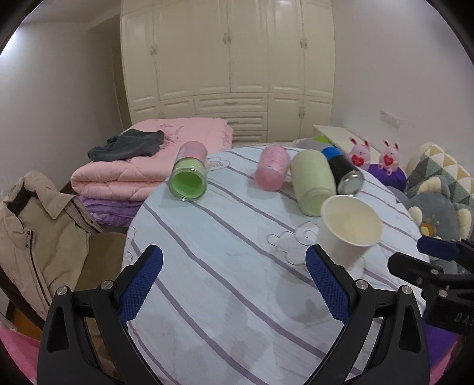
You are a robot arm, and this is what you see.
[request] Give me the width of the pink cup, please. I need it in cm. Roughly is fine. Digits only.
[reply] 6
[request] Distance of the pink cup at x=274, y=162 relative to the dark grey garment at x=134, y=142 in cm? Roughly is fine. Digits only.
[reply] 91
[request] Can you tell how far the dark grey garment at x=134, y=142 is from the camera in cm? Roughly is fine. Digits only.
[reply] 91
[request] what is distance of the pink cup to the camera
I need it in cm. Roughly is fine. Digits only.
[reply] 32
